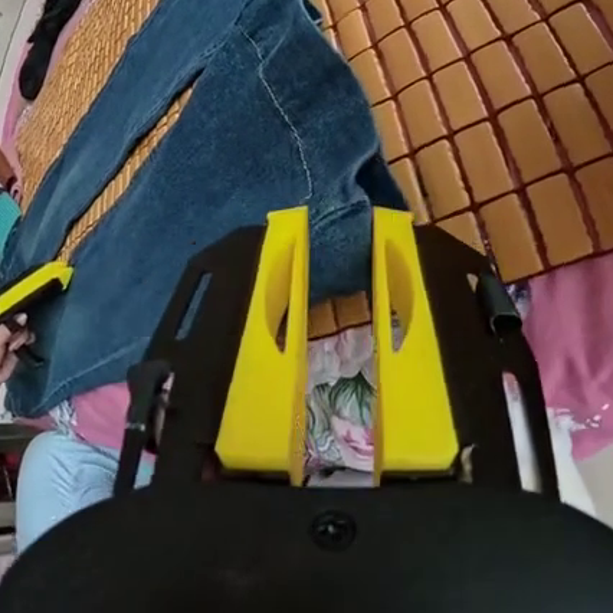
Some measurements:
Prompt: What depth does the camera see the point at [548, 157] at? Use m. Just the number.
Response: 0.148

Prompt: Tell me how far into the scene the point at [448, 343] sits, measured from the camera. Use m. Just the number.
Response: 0.078

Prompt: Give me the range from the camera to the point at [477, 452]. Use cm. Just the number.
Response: 6.3

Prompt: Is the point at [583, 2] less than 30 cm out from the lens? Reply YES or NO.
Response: YES

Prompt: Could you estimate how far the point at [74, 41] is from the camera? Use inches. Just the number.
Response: 28.6

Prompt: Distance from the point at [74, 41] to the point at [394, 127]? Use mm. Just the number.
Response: 944

